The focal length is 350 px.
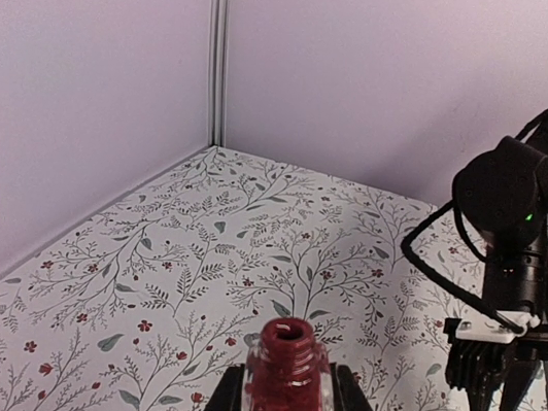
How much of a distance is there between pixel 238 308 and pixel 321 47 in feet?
1.77

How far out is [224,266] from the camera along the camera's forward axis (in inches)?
18.43

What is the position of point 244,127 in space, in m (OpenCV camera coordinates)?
(-0.072, -0.190, 0.839)

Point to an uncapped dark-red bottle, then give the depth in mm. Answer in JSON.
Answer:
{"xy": [287, 383], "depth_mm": 73}

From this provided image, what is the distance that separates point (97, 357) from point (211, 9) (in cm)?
71.7

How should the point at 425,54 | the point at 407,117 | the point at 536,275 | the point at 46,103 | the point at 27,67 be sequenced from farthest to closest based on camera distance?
the point at 407,117 > the point at 425,54 > the point at 46,103 > the point at 27,67 > the point at 536,275

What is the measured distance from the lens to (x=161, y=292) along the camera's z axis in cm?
41.4

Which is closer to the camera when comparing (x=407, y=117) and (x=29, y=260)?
(x=29, y=260)

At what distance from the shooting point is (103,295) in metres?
0.40

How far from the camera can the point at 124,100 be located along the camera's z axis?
568mm

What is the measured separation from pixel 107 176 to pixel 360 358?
50.3cm

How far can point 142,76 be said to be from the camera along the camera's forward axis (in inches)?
23.26

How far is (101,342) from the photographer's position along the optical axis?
1.107 ft

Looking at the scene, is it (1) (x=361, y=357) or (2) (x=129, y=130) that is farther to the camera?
(2) (x=129, y=130)

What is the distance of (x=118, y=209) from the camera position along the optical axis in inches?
22.15

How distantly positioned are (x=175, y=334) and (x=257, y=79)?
0.60 metres

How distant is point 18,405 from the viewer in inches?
9.75

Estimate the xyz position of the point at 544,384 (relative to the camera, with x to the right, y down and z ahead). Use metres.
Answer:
(0.323, 0.218, 0.297)
